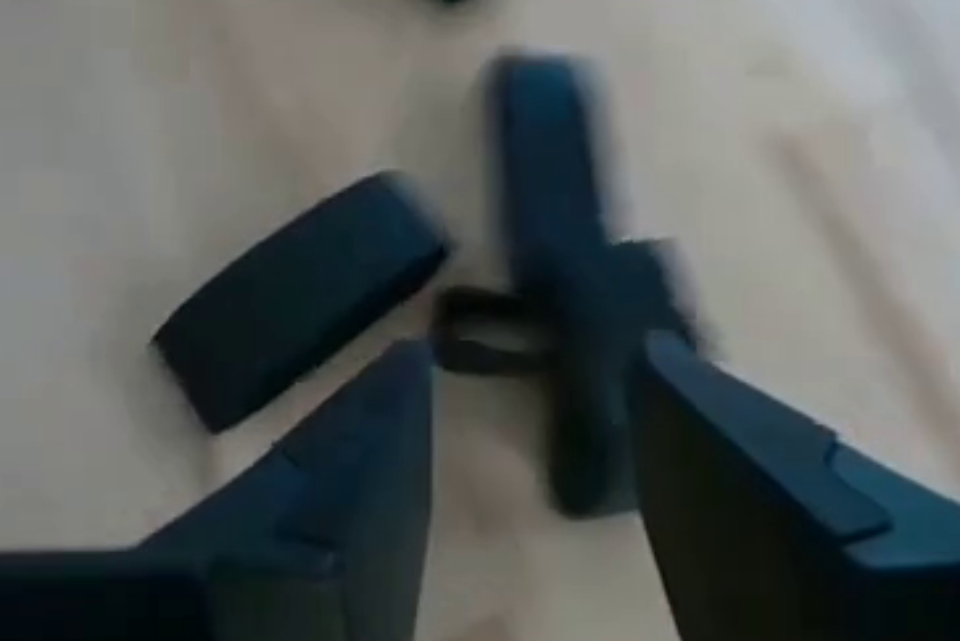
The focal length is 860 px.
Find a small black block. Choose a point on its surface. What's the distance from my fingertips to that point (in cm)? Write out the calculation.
Where the fingertips would meet: pixel (540, 372), depth: about 10.9 cm
Small black block: pixel (352, 259), depth: about 15.7 cm
Forward = object depth - fingertip depth = 15.7 - 10.9 = 4.8 cm
Right of the fingertips: about -3.0 cm
Down from the fingertips: about -1.2 cm
Total distance = sqrt(forward^2 + right^2 + down^2) = sqrt(4.8^2 + (-3.0)^2 + (-1.2)^2) = 5.8 cm
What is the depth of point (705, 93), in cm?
20.0
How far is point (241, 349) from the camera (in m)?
0.15
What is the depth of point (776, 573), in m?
0.07
